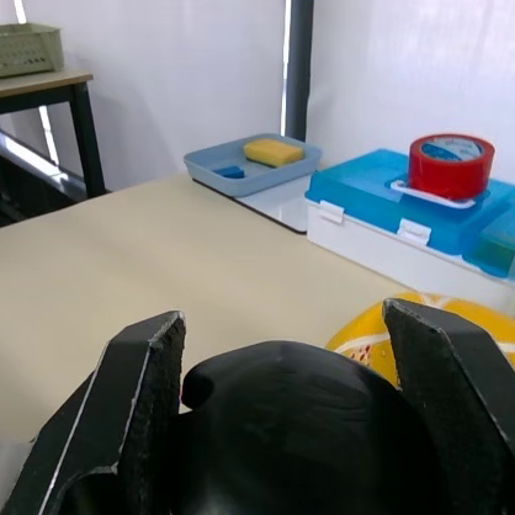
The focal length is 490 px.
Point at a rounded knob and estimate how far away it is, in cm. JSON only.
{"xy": [298, 468], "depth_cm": 6.6}
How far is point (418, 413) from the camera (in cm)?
8.1
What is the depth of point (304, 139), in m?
1.115
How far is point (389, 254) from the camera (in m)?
0.594
